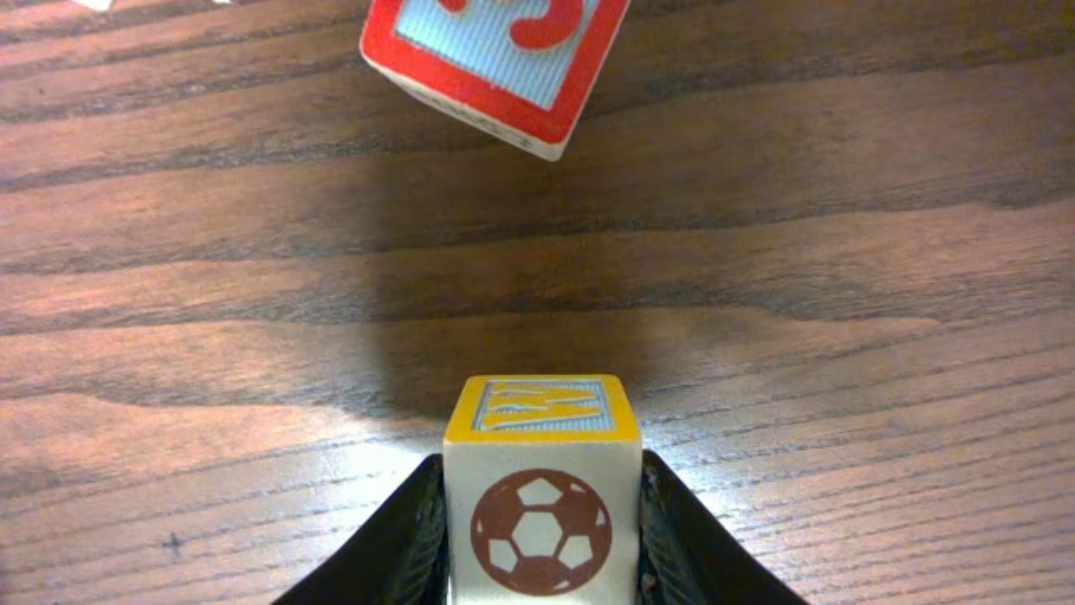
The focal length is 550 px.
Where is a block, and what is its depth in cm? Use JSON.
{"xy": [543, 442], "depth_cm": 7.9}
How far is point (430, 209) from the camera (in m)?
0.104
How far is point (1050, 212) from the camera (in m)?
0.102
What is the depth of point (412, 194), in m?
0.103
